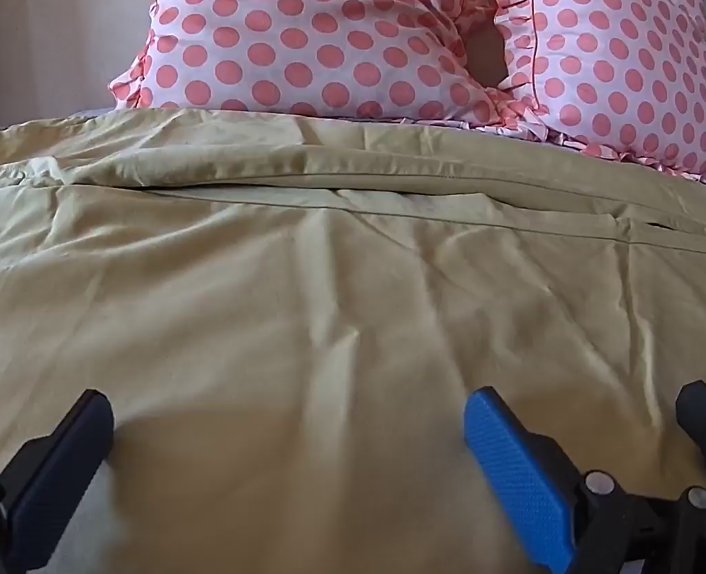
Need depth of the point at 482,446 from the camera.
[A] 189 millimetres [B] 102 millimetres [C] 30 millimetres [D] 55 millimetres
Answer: [B]
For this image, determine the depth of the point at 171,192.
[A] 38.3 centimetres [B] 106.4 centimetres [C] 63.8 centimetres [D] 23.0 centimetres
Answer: [D]
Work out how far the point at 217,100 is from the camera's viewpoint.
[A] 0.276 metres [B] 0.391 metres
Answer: [B]
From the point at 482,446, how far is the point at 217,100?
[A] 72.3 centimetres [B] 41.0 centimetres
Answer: [B]
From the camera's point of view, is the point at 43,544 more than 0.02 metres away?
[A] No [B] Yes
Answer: [B]
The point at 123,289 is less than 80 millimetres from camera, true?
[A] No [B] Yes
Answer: [A]
